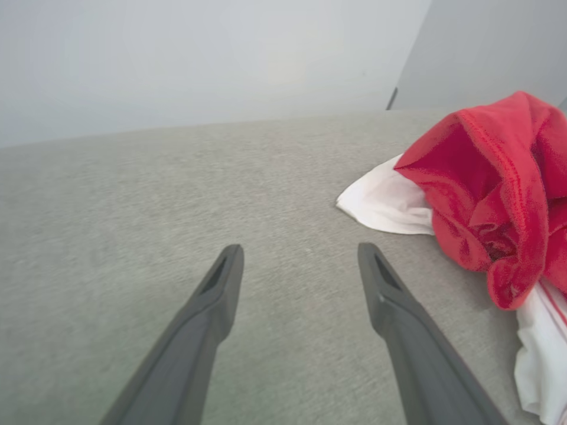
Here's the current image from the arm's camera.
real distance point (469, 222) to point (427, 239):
4 cm
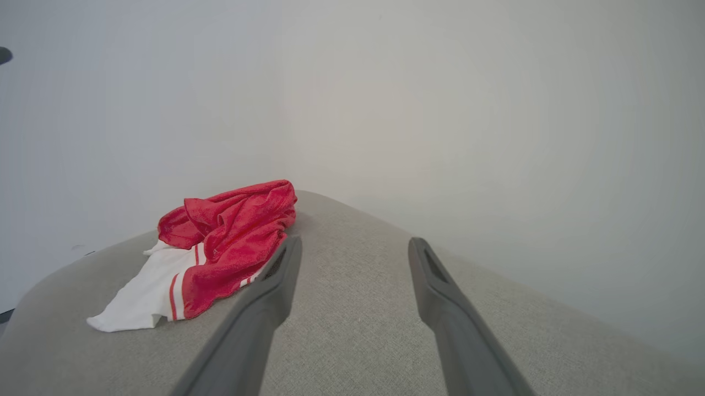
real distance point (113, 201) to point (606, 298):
129 cm
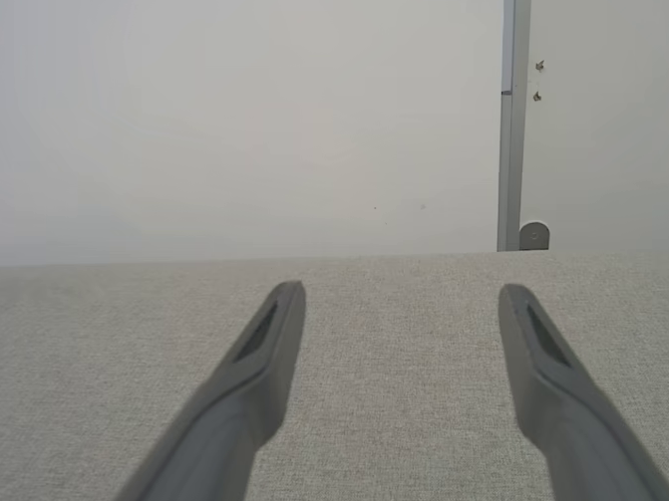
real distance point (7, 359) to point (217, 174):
36 cm
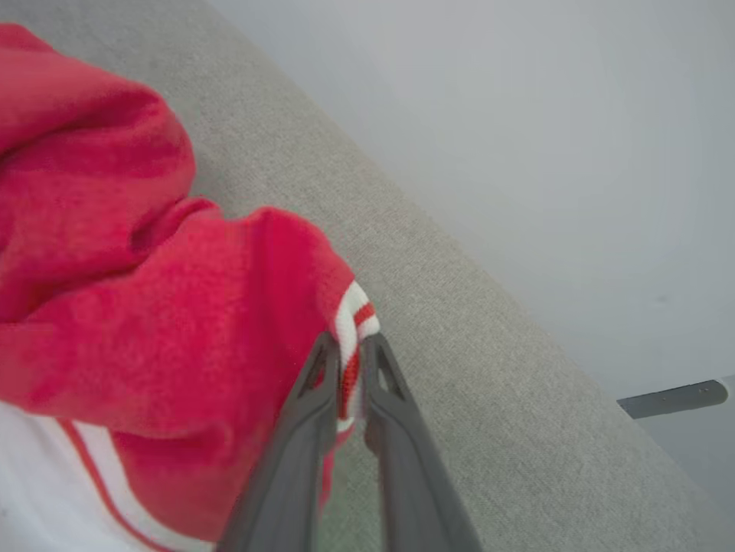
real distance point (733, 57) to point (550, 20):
13 cm
